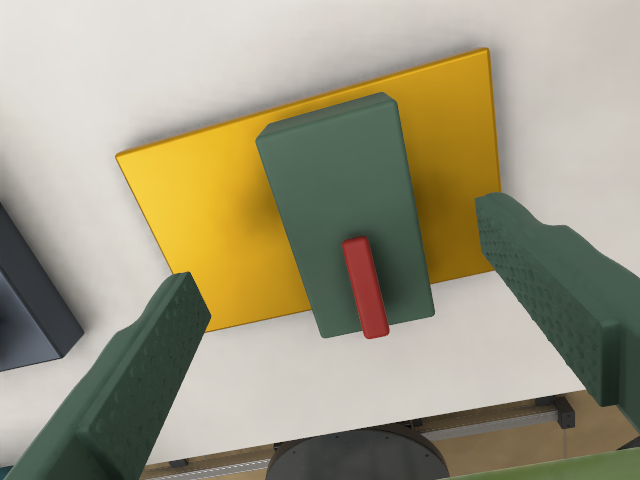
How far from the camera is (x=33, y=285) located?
0.200m

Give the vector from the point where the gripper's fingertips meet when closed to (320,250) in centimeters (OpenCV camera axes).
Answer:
(-0.4, -0.4, 0.7)

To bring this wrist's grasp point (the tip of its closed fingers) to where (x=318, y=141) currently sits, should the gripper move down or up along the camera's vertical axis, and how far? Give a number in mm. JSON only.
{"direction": "up", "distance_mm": 42}

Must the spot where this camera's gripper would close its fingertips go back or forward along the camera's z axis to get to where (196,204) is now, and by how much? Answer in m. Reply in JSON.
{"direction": "forward", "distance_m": 0.033}

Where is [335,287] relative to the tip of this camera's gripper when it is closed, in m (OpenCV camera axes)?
(0.002, 0.011, 0.015)

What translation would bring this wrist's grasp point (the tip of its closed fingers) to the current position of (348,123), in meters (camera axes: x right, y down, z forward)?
(0.005, -0.047, -0.013)

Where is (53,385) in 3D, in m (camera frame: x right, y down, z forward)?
(-0.165, 0.090, 0.245)

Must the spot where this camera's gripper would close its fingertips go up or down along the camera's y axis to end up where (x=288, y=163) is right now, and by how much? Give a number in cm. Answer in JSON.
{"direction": "up", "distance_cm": 3.5}

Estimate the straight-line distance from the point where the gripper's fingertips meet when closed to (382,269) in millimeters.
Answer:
23

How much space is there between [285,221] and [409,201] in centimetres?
4.6

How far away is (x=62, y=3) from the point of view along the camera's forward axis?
0.157 meters

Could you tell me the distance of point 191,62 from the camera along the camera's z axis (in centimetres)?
16.5

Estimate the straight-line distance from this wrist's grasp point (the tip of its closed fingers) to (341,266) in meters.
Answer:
0.011

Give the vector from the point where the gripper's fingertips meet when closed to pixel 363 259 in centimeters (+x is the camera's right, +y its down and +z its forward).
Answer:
(1.1, -0.1, 0.0)

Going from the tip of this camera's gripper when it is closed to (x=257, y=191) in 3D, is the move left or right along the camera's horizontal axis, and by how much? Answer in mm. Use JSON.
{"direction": "left", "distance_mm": 32}

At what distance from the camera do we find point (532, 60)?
162mm

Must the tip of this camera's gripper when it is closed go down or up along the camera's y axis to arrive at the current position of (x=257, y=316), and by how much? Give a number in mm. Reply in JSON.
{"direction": "down", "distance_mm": 31}

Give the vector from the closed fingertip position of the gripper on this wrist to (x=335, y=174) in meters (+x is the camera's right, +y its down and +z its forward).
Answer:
(0.001, -0.031, -0.006)

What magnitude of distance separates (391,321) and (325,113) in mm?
88

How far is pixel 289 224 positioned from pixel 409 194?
45 millimetres
